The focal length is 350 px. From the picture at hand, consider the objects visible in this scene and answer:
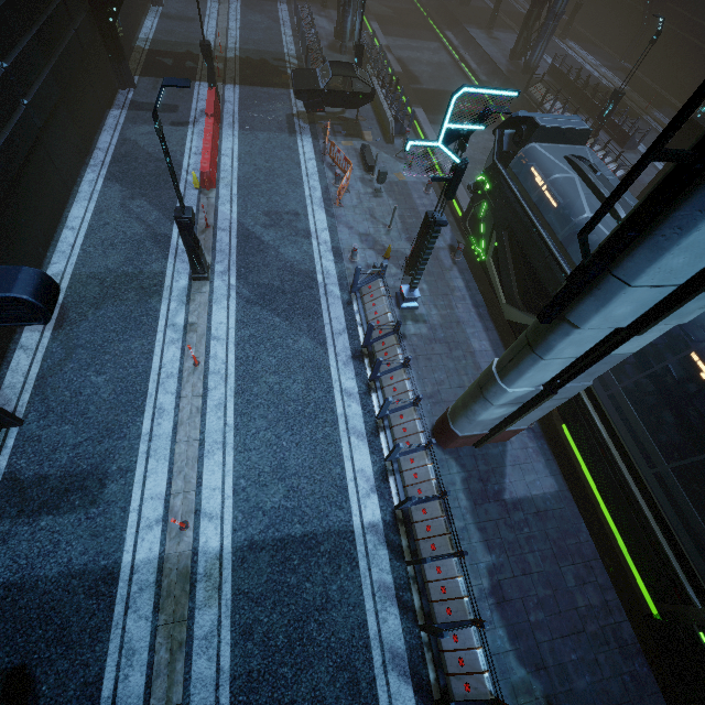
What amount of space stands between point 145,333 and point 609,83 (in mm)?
38400

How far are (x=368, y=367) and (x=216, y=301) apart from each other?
541 cm

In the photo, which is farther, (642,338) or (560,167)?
(560,167)

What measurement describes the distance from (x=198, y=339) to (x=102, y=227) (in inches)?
243

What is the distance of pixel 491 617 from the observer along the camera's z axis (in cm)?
789

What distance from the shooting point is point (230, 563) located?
776cm

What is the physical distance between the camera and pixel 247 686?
6746 millimetres

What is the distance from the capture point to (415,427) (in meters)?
9.31

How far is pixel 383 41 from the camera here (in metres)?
27.3

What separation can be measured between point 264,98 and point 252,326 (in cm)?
1530

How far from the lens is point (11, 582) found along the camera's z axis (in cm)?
709

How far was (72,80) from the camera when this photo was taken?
44.9ft

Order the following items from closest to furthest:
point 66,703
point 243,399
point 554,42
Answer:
point 66,703
point 243,399
point 554,42

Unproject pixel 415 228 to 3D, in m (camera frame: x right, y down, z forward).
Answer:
(2.68, -5.24, 14.91)

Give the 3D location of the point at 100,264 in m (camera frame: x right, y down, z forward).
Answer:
(-8.30, -2.89, 11.62)

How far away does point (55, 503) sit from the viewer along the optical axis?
790 cm

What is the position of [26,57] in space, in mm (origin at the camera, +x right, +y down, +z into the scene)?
(-9985, -9039, 10812)

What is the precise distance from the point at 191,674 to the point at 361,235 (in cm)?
1366

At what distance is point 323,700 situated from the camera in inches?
267

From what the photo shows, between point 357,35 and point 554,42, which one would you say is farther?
point 554,42

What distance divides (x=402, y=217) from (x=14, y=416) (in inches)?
563

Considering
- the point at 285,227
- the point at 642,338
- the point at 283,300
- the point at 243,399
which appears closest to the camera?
the point at 642,338
